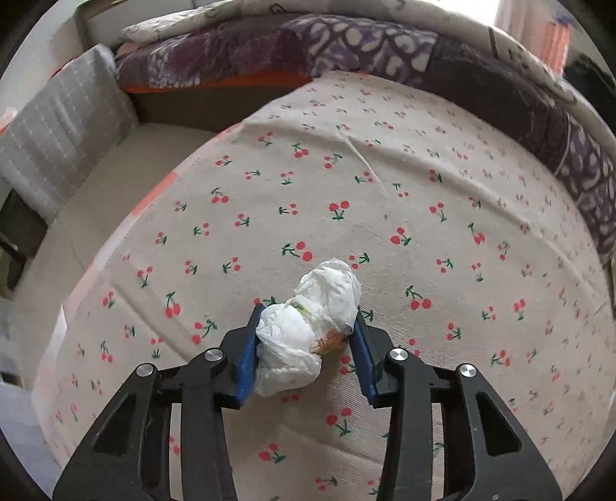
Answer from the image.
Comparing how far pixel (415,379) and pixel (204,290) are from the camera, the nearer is pixel (415,379).
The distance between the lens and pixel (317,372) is 8.7 centimeters.
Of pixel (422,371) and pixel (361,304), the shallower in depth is pixel (422,371).
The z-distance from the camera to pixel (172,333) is 12.4 centimeters.
